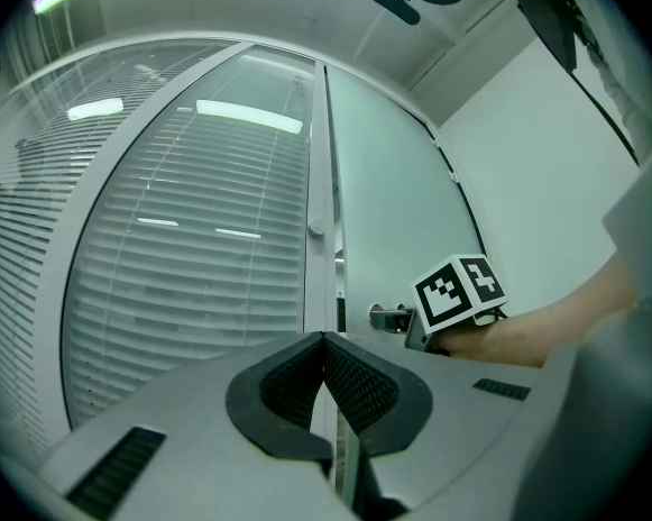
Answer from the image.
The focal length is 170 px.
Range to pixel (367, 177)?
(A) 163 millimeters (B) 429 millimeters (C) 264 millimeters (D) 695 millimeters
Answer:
B
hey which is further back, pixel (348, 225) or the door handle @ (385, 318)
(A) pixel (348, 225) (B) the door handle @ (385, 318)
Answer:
A
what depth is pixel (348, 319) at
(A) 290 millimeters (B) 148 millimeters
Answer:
A
